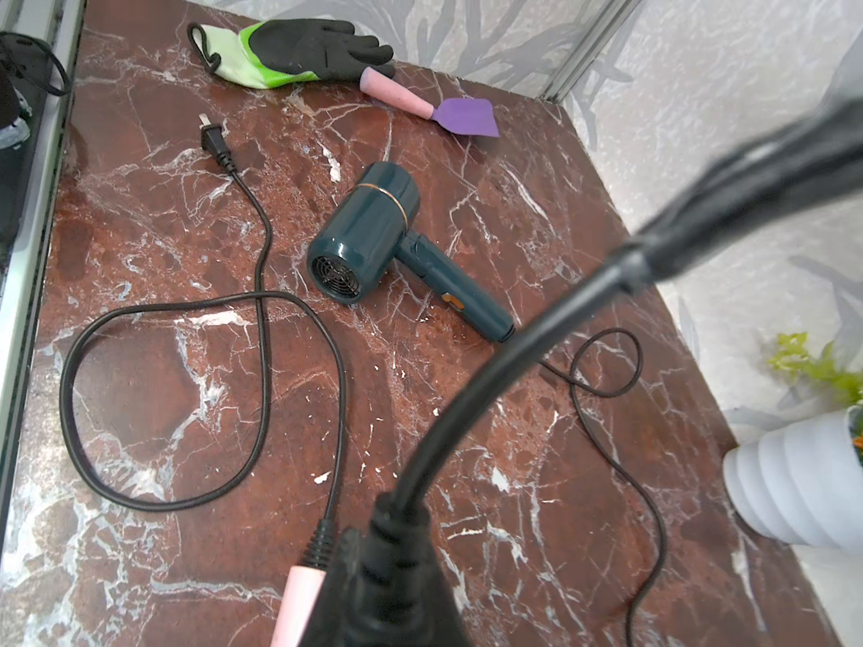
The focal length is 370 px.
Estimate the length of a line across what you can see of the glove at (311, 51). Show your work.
Physical span ≈ 24.1 cm
Endpoints: (200, 56), (392, 49)
Span in the image = √((392 − 200)² + (56 − 49)²) = 192 px
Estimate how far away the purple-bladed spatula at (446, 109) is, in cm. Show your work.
Physical span ≈ 19.4 cm
Endpoints: (360, 86), (495, 123)
Span in the image = √((495 − 360)² + (123 − 86)²) = 140 px
Depth = focal length × physical span ÷ span in the image = 370 × 19.4 ÷ 140 = 51.3 cm
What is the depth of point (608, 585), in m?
0.32
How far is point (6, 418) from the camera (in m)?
0.23
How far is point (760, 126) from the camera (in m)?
0.46
